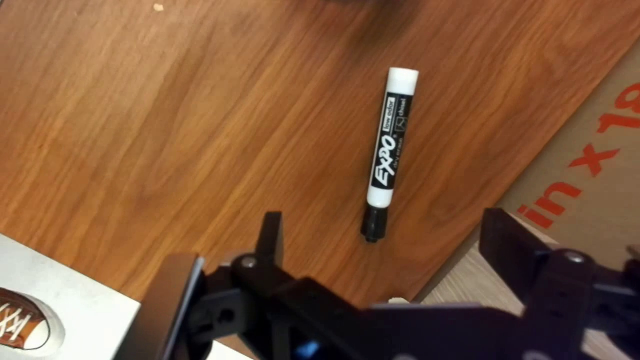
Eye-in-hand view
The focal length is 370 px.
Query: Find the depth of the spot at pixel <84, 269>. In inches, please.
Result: 10.3 in.
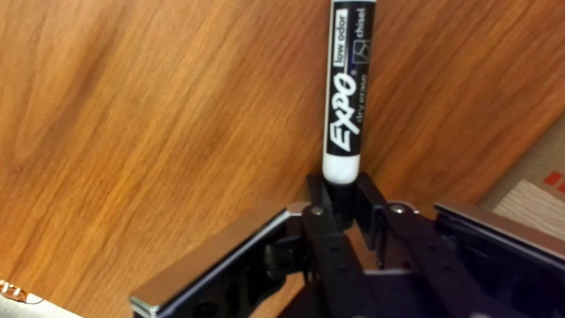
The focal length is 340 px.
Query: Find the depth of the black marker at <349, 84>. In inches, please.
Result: 5.5 in.
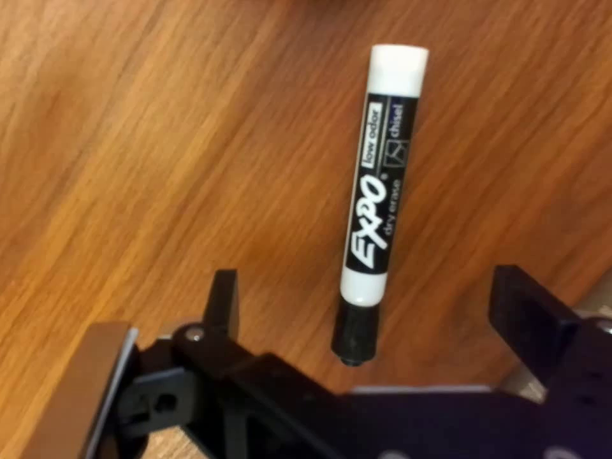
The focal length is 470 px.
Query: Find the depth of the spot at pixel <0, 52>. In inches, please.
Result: 6.3 in.
